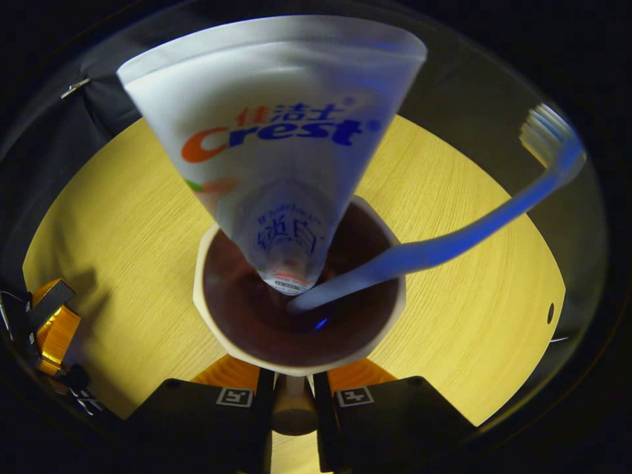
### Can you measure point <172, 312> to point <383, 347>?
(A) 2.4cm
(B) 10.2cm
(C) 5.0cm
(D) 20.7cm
(D)

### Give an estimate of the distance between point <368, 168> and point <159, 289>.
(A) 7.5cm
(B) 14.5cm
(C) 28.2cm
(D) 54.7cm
(C)

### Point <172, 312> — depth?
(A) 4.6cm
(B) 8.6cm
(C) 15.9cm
(C)

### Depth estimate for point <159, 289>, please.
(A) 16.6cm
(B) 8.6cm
(A)

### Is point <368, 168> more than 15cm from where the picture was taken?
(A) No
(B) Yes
(B)

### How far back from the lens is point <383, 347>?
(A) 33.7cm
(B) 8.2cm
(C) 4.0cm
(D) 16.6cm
(D)

